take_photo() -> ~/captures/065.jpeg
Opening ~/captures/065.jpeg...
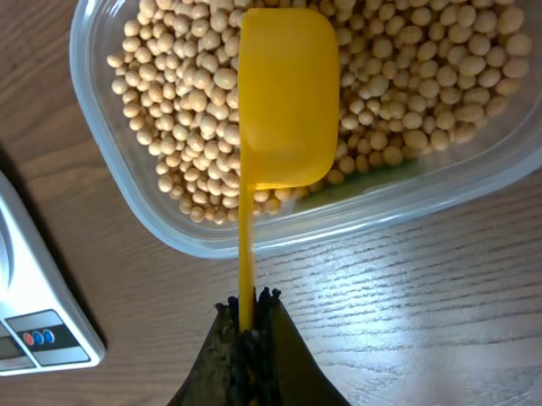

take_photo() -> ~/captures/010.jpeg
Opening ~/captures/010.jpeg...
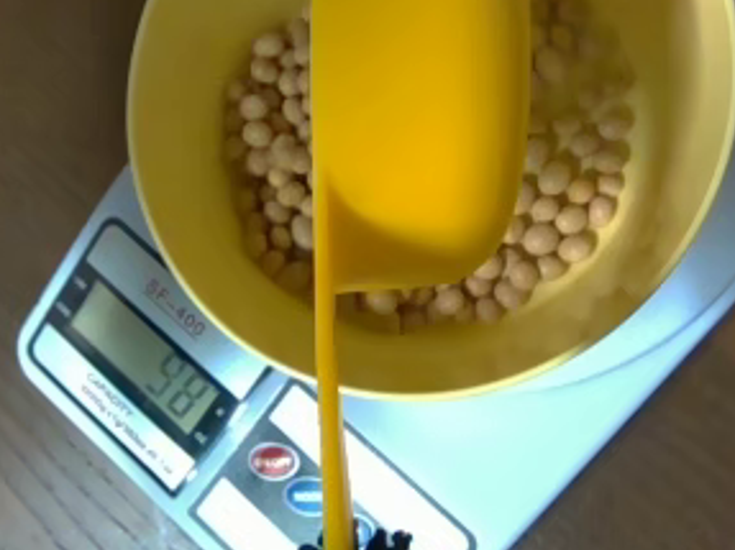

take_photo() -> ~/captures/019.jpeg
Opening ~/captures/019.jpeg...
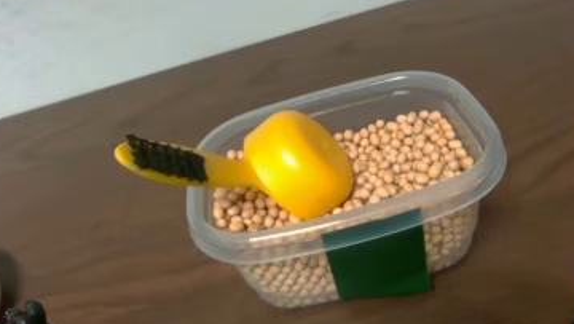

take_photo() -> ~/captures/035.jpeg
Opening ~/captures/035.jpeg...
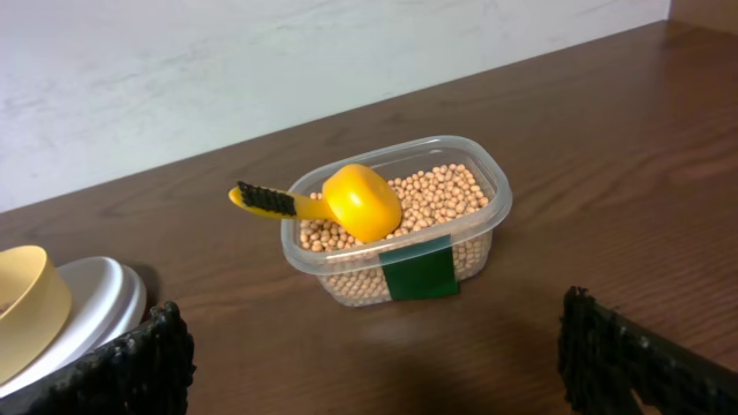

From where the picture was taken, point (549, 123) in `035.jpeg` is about 43 cm away.
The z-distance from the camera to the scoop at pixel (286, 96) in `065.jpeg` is 11 cm.
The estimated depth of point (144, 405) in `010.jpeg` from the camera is 24 cm.
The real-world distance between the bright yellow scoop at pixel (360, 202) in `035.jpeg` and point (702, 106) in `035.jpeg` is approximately 39 cm.
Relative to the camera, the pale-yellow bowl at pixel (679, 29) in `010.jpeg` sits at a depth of 17 cm.
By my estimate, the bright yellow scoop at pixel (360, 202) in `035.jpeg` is 26 cm from the camera.
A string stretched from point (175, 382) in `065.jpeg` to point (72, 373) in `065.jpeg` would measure 11 cm.
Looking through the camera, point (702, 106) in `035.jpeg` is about 39 cm away.
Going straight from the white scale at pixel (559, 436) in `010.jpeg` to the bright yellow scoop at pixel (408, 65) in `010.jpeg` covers 13 cm.
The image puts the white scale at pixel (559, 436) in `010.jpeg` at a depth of 21 cm.
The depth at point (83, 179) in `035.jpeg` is 59 cm.
